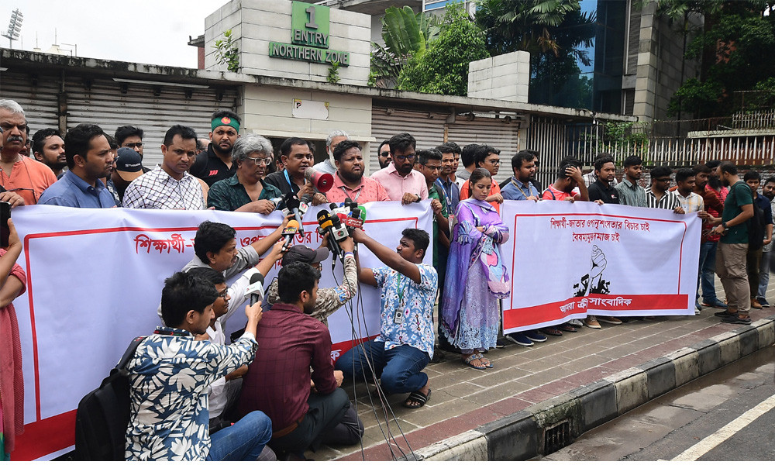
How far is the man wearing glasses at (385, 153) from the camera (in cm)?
624.6
